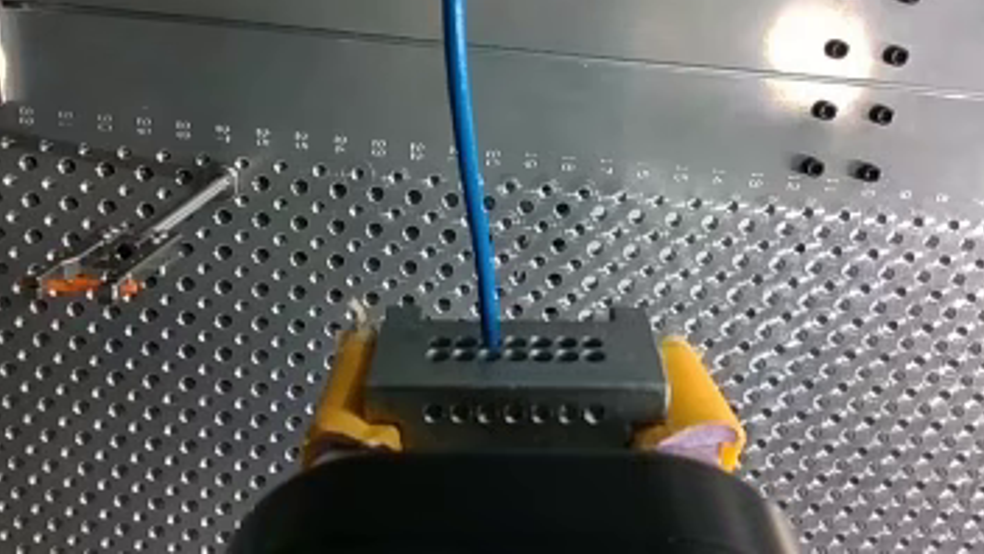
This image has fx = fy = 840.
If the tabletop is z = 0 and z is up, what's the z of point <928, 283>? Approximately 0.000 m
